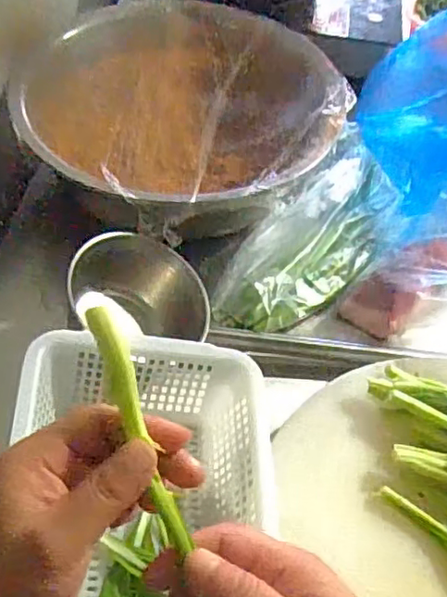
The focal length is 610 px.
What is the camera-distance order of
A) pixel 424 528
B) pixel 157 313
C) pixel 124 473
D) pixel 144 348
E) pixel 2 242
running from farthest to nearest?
pixel 2 242, pixel 157 313, pixel 144 348, pixel 424 528, pixel 124 473

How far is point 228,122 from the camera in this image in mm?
756

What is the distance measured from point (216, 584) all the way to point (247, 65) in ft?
2.362

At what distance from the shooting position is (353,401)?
0.601 meters

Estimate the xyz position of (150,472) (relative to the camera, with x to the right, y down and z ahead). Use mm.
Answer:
(-33, 77, 267)

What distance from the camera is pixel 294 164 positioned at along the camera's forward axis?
2.332ft

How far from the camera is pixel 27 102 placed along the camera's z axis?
76.8 cm

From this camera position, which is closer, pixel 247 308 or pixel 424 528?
pixel 424 528

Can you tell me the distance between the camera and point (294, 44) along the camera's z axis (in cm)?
86.8

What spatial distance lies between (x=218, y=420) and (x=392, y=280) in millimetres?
271

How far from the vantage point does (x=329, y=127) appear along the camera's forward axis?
764 millimetres

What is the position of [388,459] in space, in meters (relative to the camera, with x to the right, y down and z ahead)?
(0.154, 0.151, 0.572)

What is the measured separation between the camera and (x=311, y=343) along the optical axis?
0.685 meters

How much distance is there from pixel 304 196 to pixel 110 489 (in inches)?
21.41

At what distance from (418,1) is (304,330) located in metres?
0.693

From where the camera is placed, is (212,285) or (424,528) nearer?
(424,528)

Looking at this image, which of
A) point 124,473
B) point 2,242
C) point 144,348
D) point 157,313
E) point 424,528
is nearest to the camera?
point 124,473

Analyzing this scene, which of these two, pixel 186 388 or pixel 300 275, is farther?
pixel 300 275

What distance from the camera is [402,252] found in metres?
0.737

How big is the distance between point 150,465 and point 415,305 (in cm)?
52.5

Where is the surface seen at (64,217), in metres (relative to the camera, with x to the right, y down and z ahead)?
(-0.216, -0.109, 0.825)

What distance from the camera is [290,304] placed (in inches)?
27.99

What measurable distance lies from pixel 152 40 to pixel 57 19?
0.171 metres
